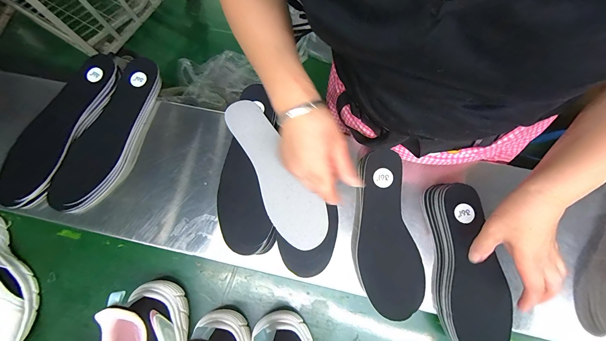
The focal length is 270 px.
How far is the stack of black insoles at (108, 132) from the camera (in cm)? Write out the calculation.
Opposite edges: (157, 66), (55, 209)
Physical size ≈ 29.3 cm
Size in pixels = sqrt((157 - 55)^2 + (209 - 66)^2) = 176 px
Depth = focal length * physical size / size in pixels = 270 * 29.3 / 176 = 44.9 cm
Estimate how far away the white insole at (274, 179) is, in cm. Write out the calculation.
Opposite edges: (228, 106), (319, 245)
Physical size ≈ 23.8 cm
Size in pixels = sqrt((319 - 228)^2 + (245 - 106)^2) = 166 px
Depth = focal length * physical size / size in pixels = 270 * 23.8 / 166 = 38.7 cm
